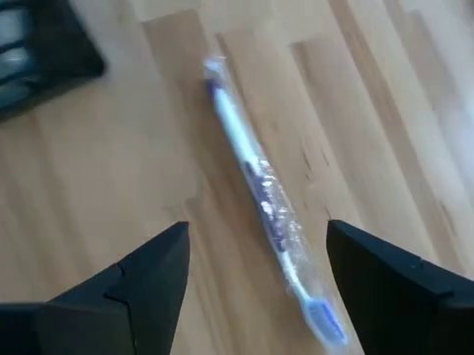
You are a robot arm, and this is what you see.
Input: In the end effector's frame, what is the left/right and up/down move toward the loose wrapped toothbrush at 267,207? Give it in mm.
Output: Right by 11 millimeters, down by 34 millimeters
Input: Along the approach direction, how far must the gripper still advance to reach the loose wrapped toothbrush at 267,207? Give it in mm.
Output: 89 millimeters
